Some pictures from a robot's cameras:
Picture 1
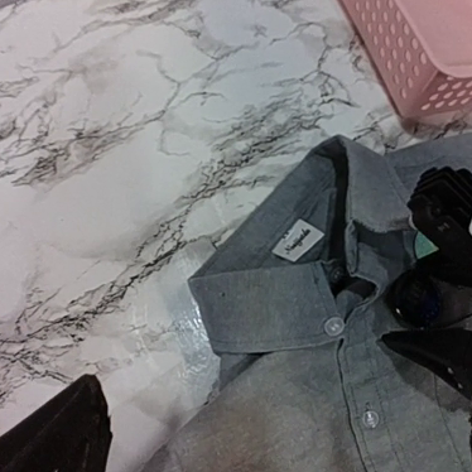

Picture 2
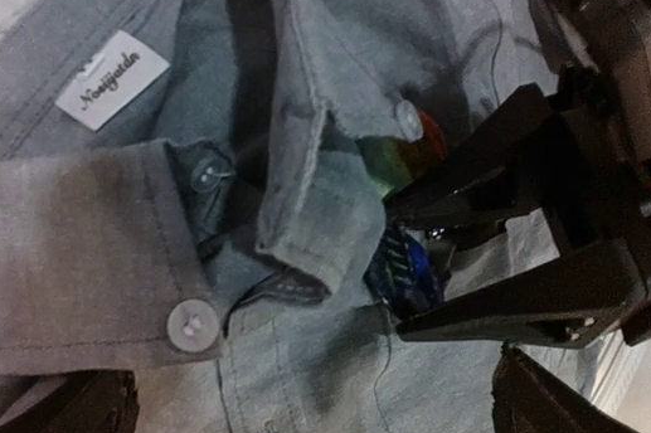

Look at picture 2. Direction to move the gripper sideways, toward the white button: left.
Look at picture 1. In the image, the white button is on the right.
